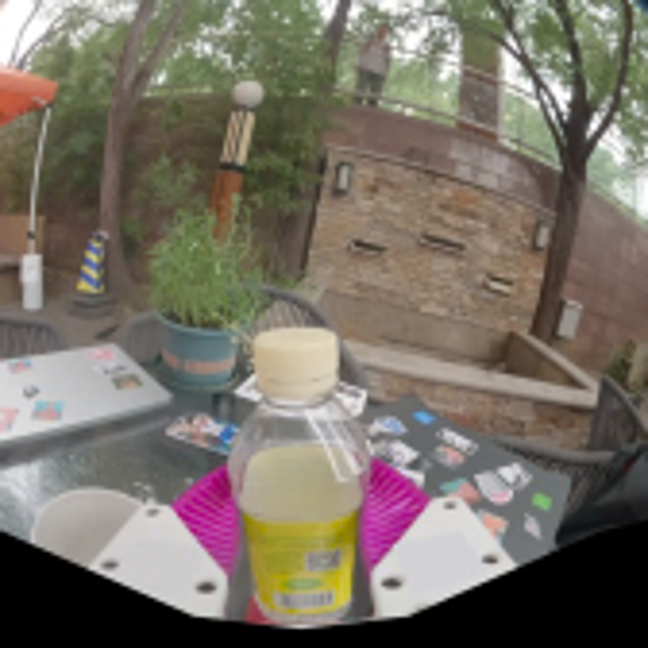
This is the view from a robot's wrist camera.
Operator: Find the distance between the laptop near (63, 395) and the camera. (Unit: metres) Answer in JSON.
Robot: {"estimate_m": 0.35}
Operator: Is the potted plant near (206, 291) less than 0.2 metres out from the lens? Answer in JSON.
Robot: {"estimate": false}
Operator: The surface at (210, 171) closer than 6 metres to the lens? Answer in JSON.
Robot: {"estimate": true}
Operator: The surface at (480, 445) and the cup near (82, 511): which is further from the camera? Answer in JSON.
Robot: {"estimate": "surface at (480, 445)"}
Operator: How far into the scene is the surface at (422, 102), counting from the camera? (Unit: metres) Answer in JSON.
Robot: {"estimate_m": 2.81}
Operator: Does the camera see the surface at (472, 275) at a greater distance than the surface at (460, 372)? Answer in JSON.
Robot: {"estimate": true}
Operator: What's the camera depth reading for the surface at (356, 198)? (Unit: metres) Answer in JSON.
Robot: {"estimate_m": 3.02}
